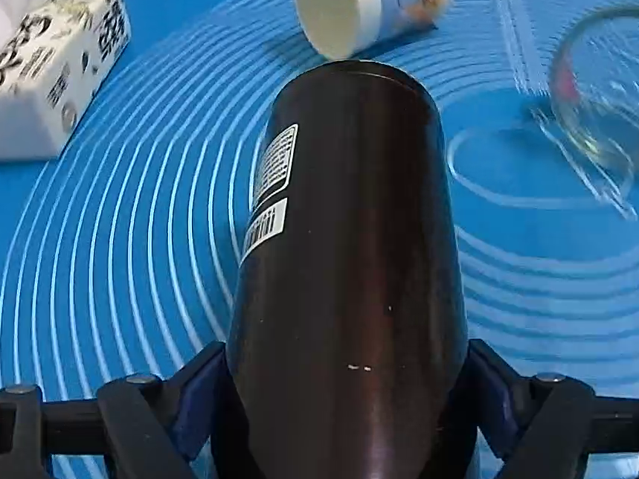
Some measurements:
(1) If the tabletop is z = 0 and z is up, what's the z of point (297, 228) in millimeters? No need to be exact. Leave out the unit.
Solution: 78
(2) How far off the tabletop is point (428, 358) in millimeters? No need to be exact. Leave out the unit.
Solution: 73
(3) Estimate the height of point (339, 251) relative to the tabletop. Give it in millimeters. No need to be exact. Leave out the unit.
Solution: 79
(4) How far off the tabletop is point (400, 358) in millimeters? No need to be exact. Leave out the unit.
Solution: 77
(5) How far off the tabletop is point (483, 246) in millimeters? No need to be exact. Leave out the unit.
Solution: 0
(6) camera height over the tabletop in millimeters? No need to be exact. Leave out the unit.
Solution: 182
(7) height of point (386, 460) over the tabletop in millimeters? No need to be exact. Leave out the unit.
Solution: 78
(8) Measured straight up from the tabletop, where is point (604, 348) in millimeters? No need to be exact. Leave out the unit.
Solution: 0
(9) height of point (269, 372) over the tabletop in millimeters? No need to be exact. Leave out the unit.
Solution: 77
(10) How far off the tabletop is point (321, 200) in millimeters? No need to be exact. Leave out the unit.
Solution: 79
